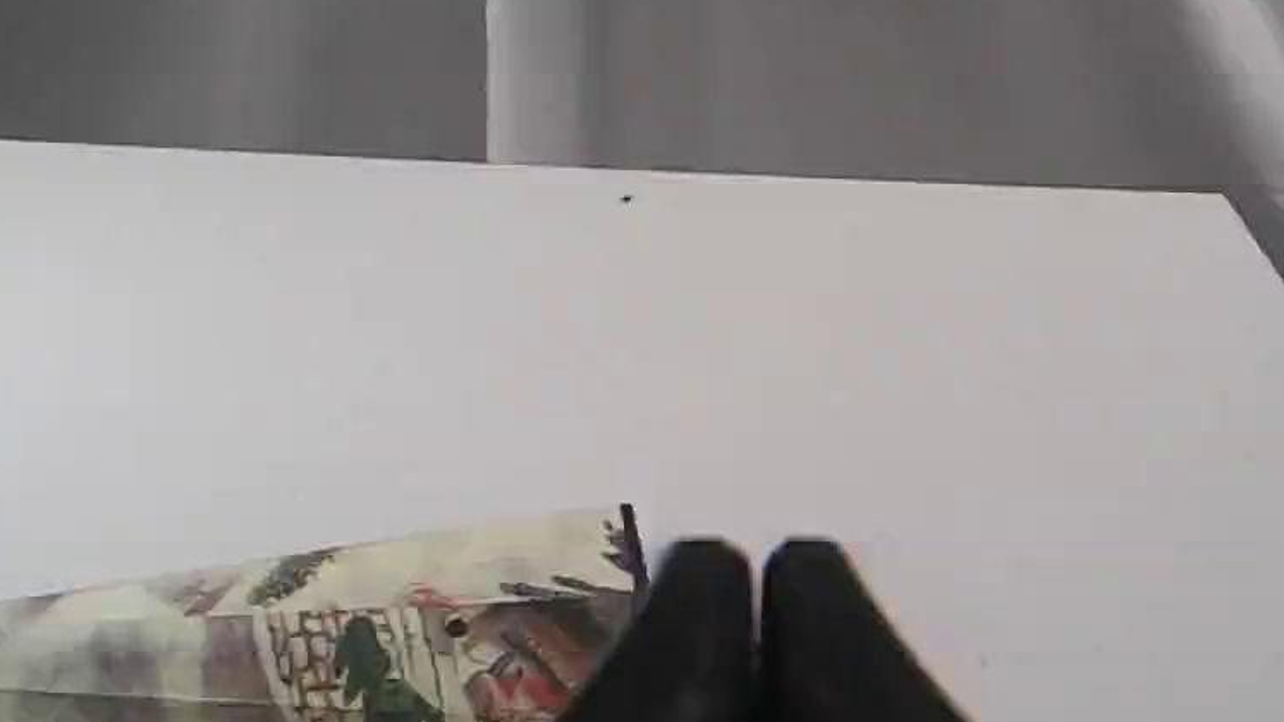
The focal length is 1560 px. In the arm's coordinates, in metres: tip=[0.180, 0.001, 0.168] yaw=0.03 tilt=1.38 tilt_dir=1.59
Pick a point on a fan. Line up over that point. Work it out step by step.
Fan: at (220, 673)
Where the gripper would land: below the picture
Error right in the picture: about -0.113 m
Error up in the picture: about 0.183 m
Picture right, in the arm's axes = (cos(yaw), sin(yaw)) = (cos(0.03), sin(0.03)) = (1.000, 0.030)
Picture up, in the arm's axes = (-sin(yaw), cos(yaw)) = (-0.030, 1.000)
Move = error right * picture right + error up * picture up = -0.113 * (1.000, 0.030) + 0.183 * (-0.030, 1.000) = (-0.118, 0.180) m
Goal = tip + move = (0.180, 0.001) + (-0.118, 0.180) = (0.062, 0.181) m
Length of the move = sqrt((-0.118)^2 + 0.180^2) = 0.215 m
Lined up already (within 0.02 m)? 0.215 >= 0.02, so no
